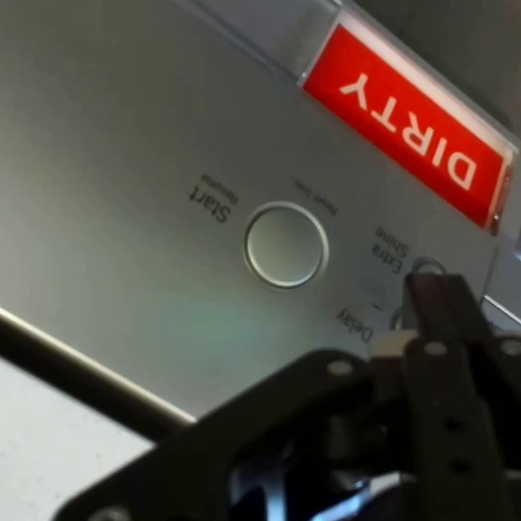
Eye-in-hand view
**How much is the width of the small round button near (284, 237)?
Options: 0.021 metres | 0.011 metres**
0.021 metres

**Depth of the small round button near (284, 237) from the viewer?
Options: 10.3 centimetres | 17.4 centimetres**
17.4 centimetres

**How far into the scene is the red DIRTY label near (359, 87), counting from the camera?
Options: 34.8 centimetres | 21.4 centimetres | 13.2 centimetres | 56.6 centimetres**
21.4 centimetres

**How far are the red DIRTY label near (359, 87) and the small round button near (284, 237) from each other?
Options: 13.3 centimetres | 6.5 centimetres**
6.5 centimetres

